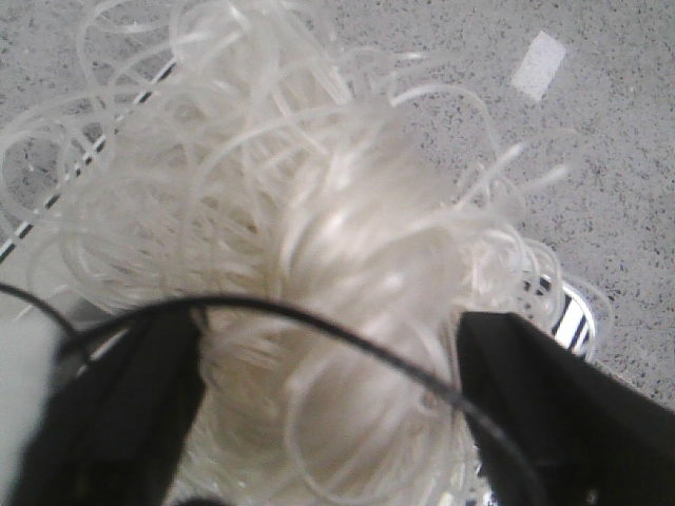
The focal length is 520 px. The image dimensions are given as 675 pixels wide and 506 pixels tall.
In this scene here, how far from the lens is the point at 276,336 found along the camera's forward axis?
0.339 feet

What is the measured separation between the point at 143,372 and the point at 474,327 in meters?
0.06

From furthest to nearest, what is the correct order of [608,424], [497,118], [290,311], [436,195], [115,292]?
1. [497,118]
2. [115,292]
3. [436,195]
4. [290,311]
5. [608,424]

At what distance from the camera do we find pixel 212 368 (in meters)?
0.10

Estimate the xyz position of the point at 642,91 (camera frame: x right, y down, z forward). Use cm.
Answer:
(16.4, -7.5, 28.1)

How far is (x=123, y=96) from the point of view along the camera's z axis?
0.703ft

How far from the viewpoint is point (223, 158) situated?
12.8 centimetres

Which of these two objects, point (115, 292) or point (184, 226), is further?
point (115, 292)

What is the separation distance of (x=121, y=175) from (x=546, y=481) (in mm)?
136

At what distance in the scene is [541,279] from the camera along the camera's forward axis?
0.24m

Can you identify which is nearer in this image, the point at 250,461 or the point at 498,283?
the point at 250,461

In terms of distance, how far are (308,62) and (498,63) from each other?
6.18 inches

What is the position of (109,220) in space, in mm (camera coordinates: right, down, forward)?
(-69, -3, 156)

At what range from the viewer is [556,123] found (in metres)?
0.26

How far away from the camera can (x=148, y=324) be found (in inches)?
3.85

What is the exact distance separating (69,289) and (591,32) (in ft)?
0.93

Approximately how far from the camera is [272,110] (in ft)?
0.44

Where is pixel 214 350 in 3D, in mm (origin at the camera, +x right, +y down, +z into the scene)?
(-25, 24, 103)

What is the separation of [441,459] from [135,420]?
0.07 m

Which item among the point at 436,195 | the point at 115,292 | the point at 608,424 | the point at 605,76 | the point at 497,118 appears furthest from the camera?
the point at 605,76

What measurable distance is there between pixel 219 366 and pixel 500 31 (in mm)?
237

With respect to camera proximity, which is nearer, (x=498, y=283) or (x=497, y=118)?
(x=498, y=283)

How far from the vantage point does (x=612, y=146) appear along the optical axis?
0.27 m
